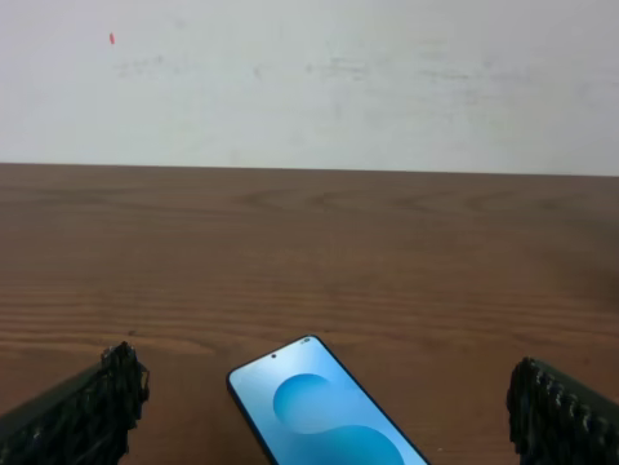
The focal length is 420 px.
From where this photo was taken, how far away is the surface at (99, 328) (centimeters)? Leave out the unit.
33.6
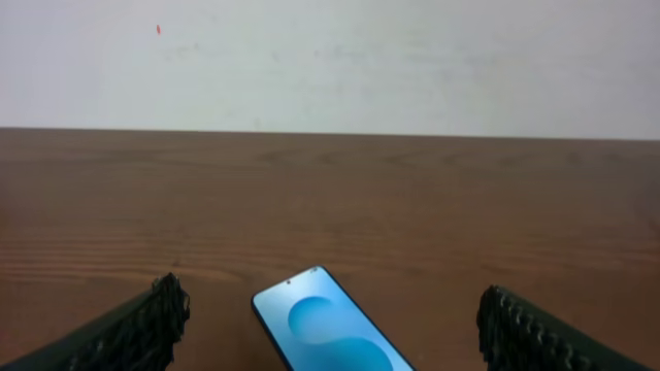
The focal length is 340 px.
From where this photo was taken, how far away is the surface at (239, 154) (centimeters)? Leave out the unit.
53.3
